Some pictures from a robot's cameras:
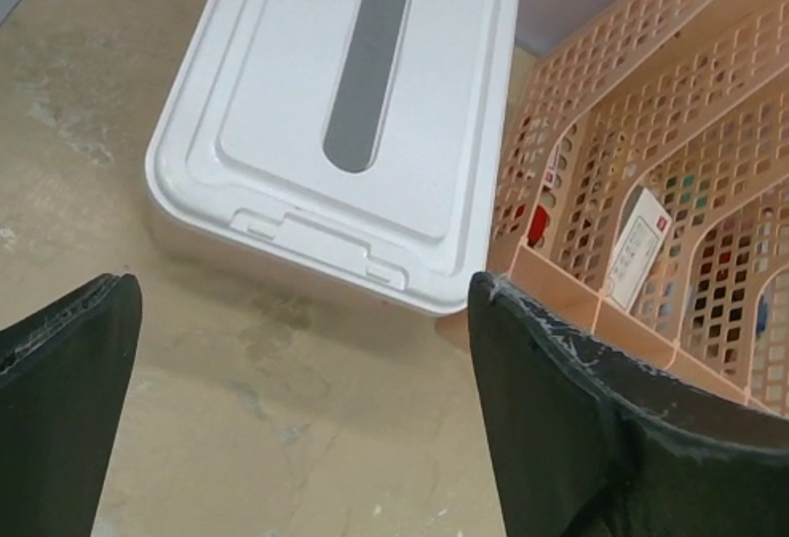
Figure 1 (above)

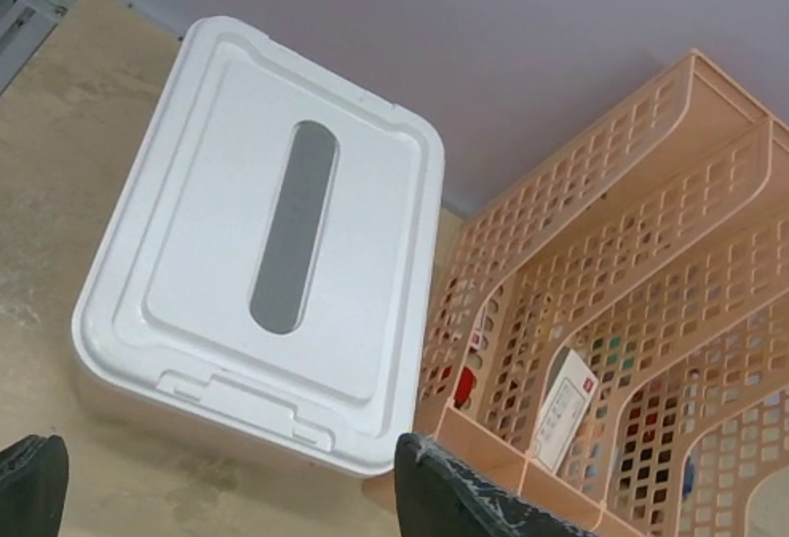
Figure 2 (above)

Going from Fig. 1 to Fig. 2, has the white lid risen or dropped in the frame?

dropped

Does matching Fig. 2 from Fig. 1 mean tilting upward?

yes

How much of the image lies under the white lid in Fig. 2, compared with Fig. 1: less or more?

less

